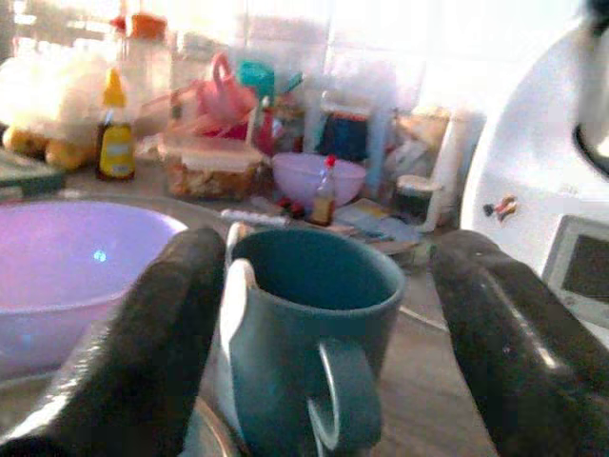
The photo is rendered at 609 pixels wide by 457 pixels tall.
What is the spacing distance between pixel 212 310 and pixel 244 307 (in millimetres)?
72

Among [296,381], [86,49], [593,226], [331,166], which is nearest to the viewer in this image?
[296,381]

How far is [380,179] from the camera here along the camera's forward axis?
58.7 centimetres

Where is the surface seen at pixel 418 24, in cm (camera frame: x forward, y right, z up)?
(58.5, 17.1, 30.0)

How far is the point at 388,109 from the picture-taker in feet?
2.036

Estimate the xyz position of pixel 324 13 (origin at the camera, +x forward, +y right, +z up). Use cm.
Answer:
(65.1, 3.3, 35.2)

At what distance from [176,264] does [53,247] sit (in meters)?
0.216

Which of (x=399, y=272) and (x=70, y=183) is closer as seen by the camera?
(x=399, y=272)

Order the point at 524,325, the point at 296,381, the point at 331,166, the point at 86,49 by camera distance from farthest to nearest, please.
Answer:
the point at 86,49
the point at 331,166
the point at 296,381
the point at 524,325

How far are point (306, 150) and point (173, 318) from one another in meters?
0.633

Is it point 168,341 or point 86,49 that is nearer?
point 168,341

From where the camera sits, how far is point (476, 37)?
54.8cm

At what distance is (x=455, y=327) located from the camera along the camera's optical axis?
83 millimetres

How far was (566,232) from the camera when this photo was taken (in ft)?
0.934

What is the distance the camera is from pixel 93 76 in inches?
20.56

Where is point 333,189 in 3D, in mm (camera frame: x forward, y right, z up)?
(481, 35, 40)

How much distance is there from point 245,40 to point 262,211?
40.7cm

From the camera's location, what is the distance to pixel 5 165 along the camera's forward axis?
0.466 meters

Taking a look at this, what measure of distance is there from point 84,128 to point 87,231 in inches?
13.24

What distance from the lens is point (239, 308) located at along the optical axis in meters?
0.154

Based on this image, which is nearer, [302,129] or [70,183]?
[70,183]

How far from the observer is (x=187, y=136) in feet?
1.832

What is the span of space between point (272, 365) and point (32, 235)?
7.37 inches
